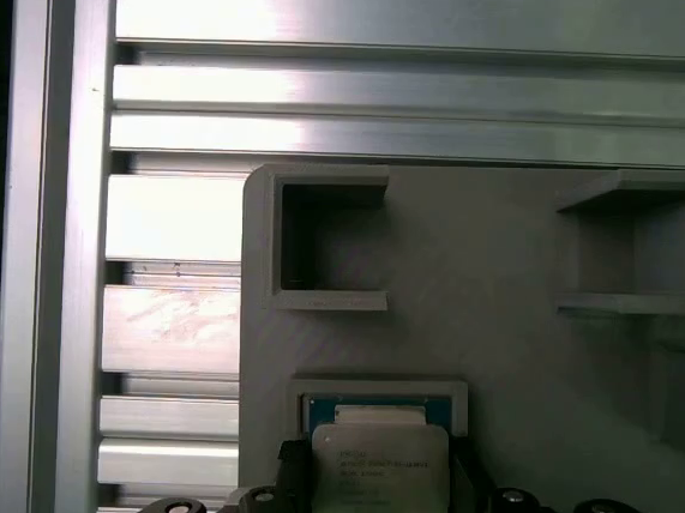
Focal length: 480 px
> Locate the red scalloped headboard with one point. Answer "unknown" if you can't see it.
unknown
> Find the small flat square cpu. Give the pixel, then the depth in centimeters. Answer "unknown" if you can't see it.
x=379, y=484, 14.2 centimeters
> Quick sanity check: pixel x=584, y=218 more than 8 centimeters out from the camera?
Yes
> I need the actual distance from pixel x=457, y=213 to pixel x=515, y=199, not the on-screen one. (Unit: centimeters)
2.1 centimeters
